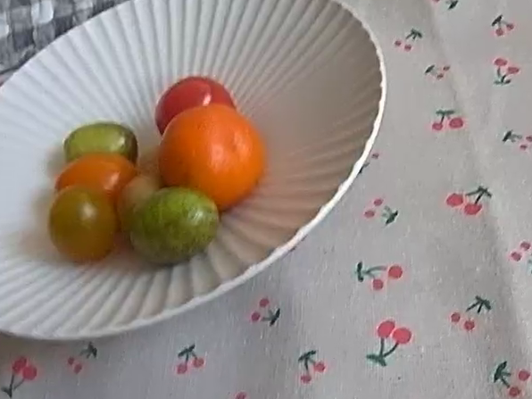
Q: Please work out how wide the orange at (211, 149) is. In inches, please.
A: Maybe 1.6 inches.
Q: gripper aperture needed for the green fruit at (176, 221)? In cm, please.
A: About 3.1 centimetres, judging by the image.
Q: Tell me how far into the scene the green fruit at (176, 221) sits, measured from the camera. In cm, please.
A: About 23.4 centimetres from the camera.
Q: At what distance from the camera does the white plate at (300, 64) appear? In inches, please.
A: That's 11.3 inches.
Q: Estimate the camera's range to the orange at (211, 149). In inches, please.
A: Its depth is about 9.7 inches.
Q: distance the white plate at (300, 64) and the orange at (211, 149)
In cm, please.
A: They're about 7.4 centimetres apart.
